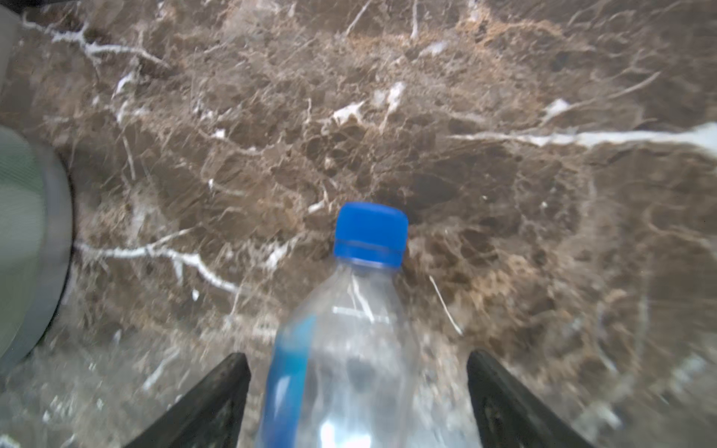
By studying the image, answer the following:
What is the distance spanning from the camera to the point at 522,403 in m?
0.065

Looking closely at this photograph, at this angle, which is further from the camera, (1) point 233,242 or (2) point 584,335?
(1) point 233,242

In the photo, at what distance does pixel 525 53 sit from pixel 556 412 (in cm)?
15.3

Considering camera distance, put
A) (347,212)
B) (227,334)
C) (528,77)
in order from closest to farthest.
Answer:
(347,212) < (528,77) < (227,334)

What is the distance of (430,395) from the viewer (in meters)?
0.120

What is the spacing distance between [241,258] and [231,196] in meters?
0.041

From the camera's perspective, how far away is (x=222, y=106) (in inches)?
7.11

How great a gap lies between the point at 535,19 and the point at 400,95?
2.77 inches

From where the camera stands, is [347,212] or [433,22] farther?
[433,22]

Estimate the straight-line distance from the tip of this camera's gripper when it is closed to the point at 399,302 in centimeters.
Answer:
4.3

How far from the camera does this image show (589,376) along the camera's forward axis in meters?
0.103

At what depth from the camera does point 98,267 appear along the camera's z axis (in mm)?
207

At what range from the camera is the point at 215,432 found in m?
0.077

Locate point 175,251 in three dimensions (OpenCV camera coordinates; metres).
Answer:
(-0.133, 0.020, 0.181)

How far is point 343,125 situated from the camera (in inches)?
5.87

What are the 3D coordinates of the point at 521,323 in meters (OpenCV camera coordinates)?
(0.073, 0.043, 0.112)

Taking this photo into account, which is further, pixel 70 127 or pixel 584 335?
pixel 70 127

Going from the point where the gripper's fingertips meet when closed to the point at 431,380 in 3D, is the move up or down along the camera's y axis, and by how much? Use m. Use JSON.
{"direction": "down", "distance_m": 0.021}

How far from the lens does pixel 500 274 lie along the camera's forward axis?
0.116 meters

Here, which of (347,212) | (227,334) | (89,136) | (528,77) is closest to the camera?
(347,212)

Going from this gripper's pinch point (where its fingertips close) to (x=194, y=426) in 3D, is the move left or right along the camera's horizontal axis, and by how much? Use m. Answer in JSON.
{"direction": "left", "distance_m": 0.042}

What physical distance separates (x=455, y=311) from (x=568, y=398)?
0.053 meters

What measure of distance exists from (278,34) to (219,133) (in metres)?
0.076

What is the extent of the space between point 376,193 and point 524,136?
0.246ft

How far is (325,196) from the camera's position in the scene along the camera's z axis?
148 mm

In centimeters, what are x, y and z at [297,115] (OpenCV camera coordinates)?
(-3.9, -6.3, 16.0)

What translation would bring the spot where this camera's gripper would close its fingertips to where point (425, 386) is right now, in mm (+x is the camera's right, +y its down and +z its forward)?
(34, 24, 27)
